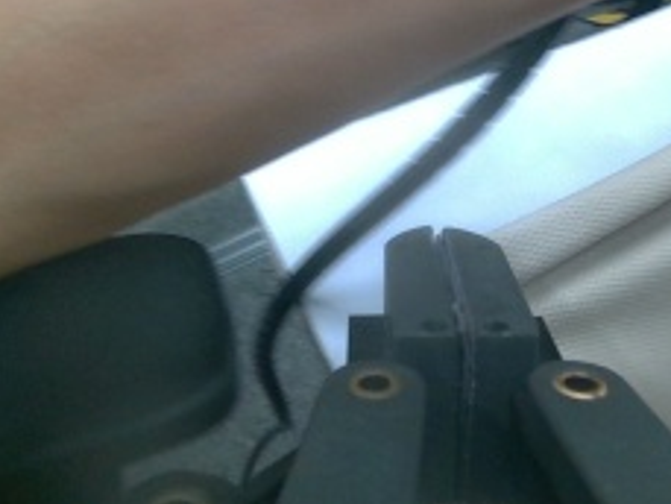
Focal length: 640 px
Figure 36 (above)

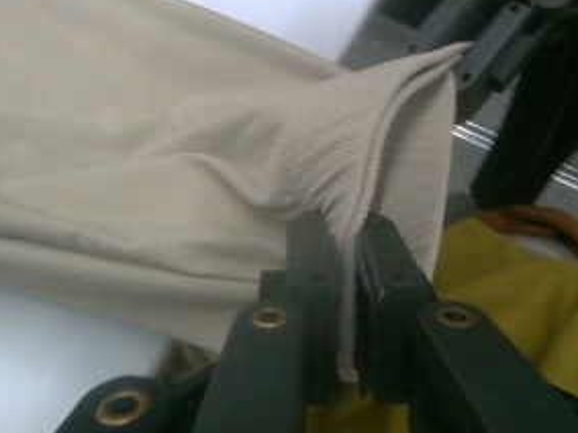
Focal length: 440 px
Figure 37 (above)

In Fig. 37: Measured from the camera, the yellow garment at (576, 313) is 24.2 centimetres away.
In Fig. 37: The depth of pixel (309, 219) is 11.1 centimetres.
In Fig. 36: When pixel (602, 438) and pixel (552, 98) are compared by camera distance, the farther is pixel (552, 98).
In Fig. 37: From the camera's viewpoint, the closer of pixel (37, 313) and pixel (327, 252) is pixel (327, 252).
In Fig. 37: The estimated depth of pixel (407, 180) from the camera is 12.4 centimetres.
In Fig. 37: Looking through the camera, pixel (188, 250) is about 12.7 centimetres away.
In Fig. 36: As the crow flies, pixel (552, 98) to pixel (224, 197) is 114.6 centimetres.
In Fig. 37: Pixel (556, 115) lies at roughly 39.0 centimetres from the camera.
